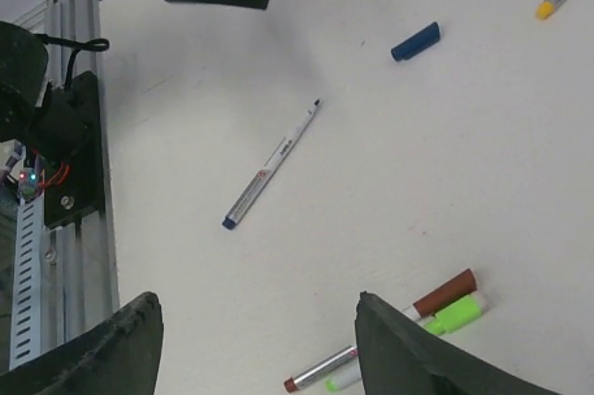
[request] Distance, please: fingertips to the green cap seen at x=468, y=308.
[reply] About 20.0 cm.
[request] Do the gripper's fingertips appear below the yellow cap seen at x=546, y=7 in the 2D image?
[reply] Yes.
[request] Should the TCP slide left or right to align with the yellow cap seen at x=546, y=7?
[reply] For the yellow cap seen at x=546, y=7, it's right.
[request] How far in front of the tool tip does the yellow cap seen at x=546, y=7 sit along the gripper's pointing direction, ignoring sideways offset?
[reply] Approx. 29.2 cm.
